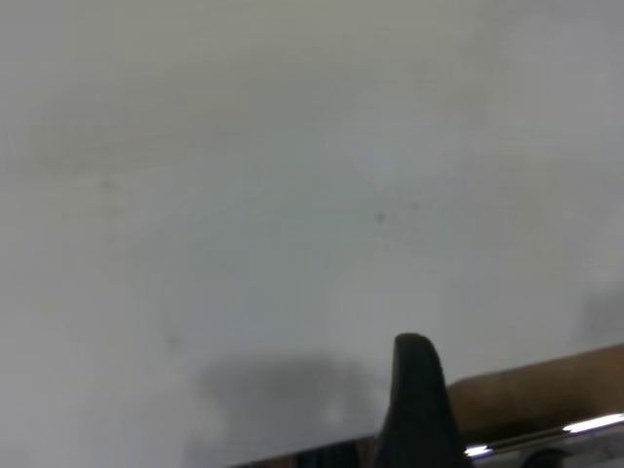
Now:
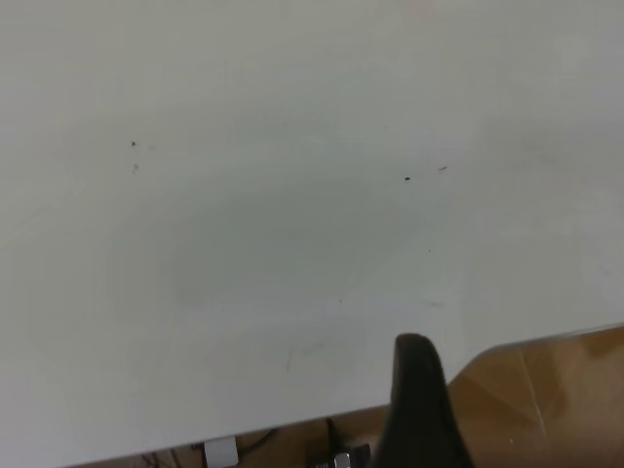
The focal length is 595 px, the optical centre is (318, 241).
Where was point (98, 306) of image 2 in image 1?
[85, 355]
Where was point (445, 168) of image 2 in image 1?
[413, 206]
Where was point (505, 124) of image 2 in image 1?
[472, 159]
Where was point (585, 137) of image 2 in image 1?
[547, 172]
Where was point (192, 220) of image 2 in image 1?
[170, 266]
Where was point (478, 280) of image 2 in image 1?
[443, 318]
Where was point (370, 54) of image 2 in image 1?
[340, 83]
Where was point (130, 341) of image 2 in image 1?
[118, 388]
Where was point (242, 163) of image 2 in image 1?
[216, 204]
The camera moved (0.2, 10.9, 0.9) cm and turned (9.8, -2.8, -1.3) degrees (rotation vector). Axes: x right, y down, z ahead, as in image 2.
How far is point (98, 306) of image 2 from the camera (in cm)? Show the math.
Match in image 1: (85, 355)
Lens distortion: small
Corrected for the turn = (85, 355) rotated by (-9.8, 2.8, 1.3) degrees = (104, 457)
Parallax in y = 457 - 306 = 151 px
Pixels from centre = 457 - 241 = 216 px
Depth = (focal length × move down - pixels from centre × move ahead) / parallax = (595 × 10.9 - 216 × 0.9) / 151 = (6485.5 - 194.4) / 151 = 6291.1 / 151 = 41.7 cm
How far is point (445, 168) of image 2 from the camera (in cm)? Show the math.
Match in image 1: (413, 206)
Lens distortion: small
Corrected for the turn = (413, 206) rotated by (-9.8, 2.8, 1.3) degrees = (443, 311)
Parallax in y = 311 - 168 = 143 px
Pixels from centre = 311 - 241 = 70 px
Depth = (focal length × move down - pixels from centre × move ahead) / parallax = (595 × 10.9 - 70 × 0.9) / 143 = (6485.5 - 63) / 143 = 6422.5 / 143 = 44.9 cm
